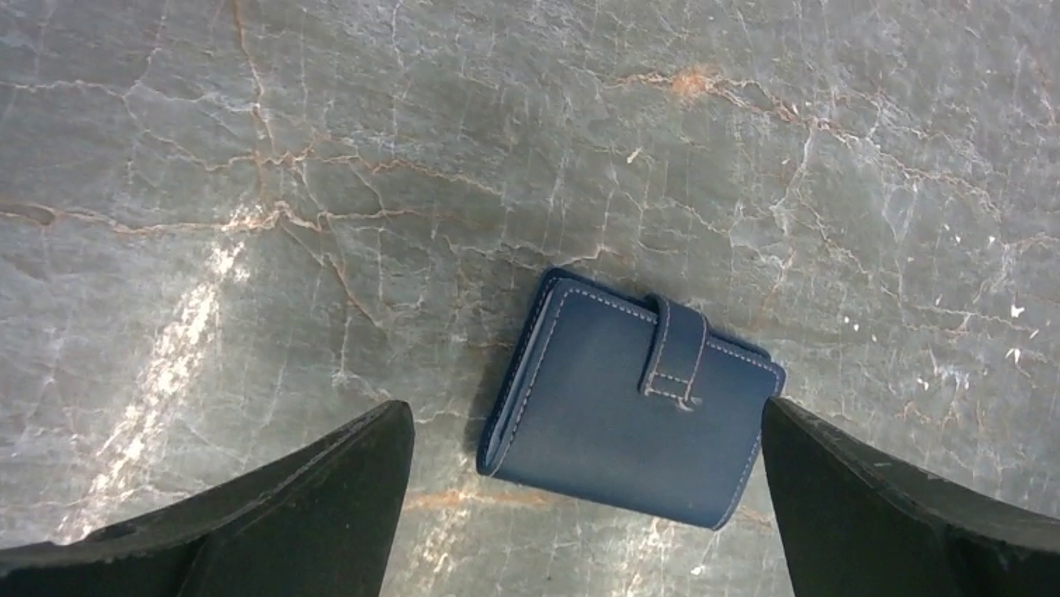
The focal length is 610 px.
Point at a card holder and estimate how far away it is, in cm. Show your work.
Location: (621, 429)
Endpoints: (607, 503), (662, 297)
Size in pixels = sqrt((662 - 607)^2 + (503 - 297)^2) = 213 px
True size ≈ 7.8 cm
Depth = focal length * true size / size in pixels = 610 * 7.8 / 213 = 22.3 cm
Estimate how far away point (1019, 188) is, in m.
0.317
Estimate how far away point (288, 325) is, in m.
0.187
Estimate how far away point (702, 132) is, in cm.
23.6
